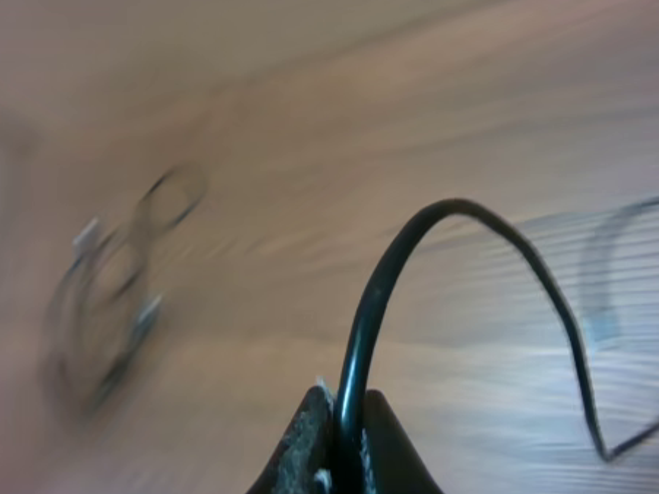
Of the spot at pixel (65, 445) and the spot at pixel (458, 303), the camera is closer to the spot at pixel (458, 303).
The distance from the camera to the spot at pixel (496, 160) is 18 in.
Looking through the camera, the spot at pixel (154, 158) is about 30 in away.
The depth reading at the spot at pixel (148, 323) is 26 in.
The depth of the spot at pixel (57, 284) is 31 in.
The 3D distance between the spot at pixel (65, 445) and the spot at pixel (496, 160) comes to 27 in.
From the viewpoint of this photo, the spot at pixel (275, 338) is 21 in away.
